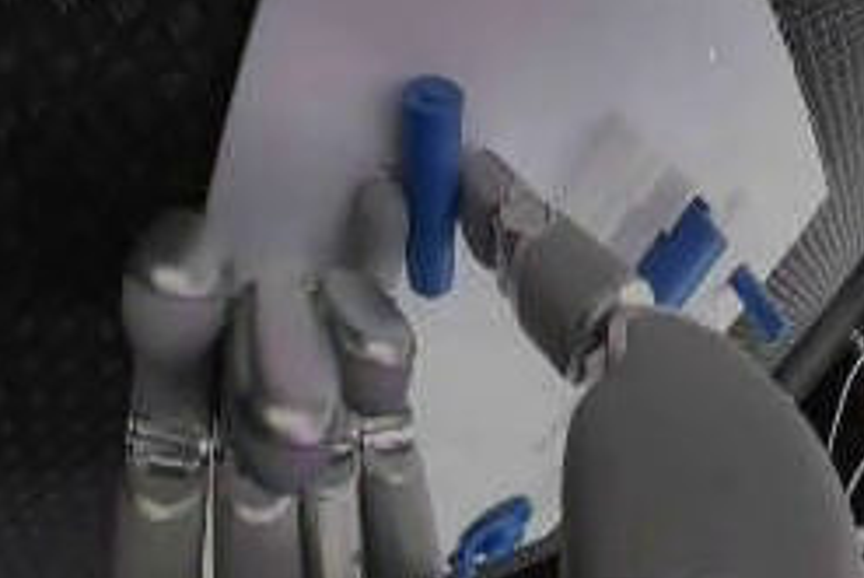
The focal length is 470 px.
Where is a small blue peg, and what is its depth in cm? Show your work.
Location: (435, 180)
Endpoints: (432, 75), (432, 299)
Size in pixels = 299 - 75 = 224 px
Actual size ≈ 5.5 cm
Depth = focal length * actual size / size in pixels = 470 * 5.5 / 224 = 11.5 cm
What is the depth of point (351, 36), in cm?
9.3
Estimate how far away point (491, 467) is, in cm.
27.7
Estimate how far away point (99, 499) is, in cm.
14.6
